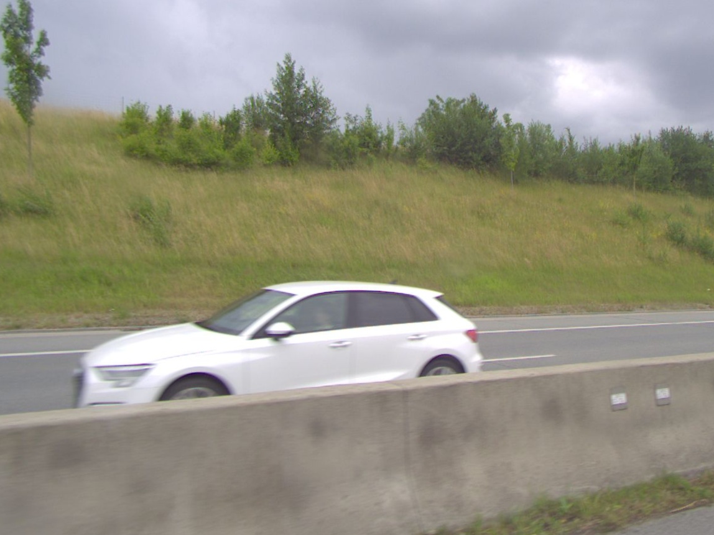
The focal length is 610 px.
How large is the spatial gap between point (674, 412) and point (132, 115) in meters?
30.1

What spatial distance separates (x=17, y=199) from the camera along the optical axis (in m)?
20.9

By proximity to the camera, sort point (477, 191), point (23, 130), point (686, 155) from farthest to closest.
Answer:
point (686, 155)
point (477, 191)
point (23, 130)

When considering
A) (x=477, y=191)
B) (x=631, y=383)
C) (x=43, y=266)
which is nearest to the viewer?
(x=631, y=383)

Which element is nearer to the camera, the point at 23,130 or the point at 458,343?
the point at 458,343

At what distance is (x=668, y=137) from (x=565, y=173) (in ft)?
49.9

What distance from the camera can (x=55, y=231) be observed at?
20113mm

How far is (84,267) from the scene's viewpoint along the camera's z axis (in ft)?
59.2

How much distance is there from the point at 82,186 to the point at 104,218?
2.74 m

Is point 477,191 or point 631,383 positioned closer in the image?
point 631,383

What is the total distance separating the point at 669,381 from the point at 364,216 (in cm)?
2282

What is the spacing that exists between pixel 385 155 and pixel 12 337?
28404 millimetres

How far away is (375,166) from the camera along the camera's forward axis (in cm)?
3540

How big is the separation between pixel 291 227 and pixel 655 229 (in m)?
23.0

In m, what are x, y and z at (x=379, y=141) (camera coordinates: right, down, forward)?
(1.49, -7.84, 39.45)

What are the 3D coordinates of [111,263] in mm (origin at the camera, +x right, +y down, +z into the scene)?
(-7151, -112, 18634)

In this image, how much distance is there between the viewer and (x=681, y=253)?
1266 inches

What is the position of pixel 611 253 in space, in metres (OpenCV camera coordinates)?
(12.89, -0.66, 29.99)

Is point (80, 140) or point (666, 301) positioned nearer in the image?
point (666, 301)

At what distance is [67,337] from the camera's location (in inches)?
502

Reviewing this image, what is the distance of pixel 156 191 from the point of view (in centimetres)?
2491

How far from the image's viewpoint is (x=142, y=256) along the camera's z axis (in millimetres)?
19549

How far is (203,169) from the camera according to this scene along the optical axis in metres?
28.8
